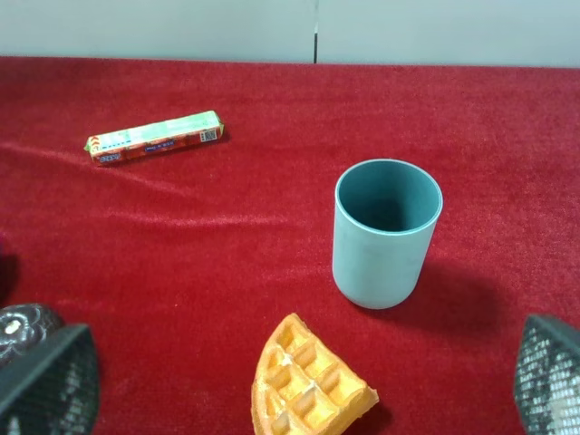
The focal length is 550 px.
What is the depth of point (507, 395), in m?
0.390
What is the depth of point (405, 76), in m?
0.643
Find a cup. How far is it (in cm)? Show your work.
Location: (387, 199)
Edges: (384, 307), (390, 158)
Size in the image = sqrt((390 - 384)^2 + (307 - 158)^2) = 149 px
Actual size: about 11.3 cm
Distance = focal length * actual size / size in the image = 550 * 11.3 / 149 = 41.7 cm
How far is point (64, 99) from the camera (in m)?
0.617
